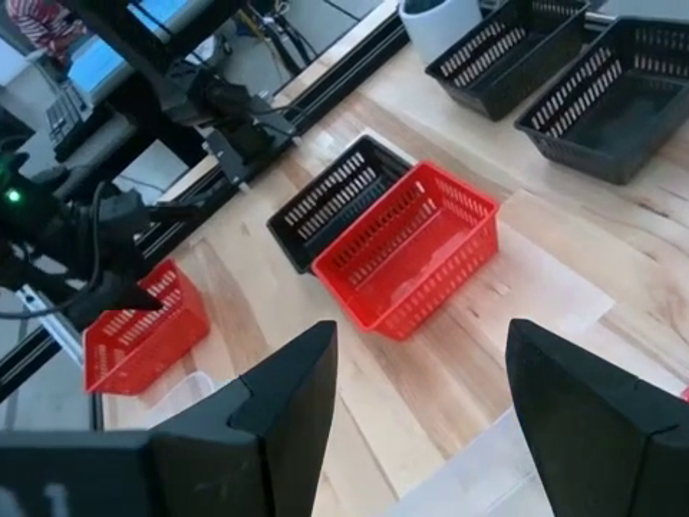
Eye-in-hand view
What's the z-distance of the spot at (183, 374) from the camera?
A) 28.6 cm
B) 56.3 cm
B)
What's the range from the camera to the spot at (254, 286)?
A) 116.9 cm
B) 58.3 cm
B)
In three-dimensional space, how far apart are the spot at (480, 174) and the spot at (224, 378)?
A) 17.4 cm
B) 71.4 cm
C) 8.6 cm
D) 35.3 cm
D)
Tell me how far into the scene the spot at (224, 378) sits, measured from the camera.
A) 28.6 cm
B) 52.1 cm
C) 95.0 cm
B)
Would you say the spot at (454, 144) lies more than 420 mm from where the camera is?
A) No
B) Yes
B)
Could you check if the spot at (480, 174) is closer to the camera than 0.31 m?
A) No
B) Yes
A)
